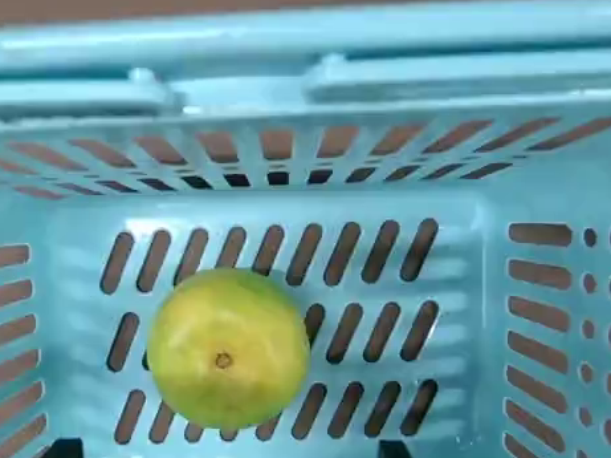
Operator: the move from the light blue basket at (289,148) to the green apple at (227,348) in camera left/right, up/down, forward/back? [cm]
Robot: 2.5 cm left; 7.6 cm down; 6.6 cm forward
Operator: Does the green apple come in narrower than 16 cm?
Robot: Yes
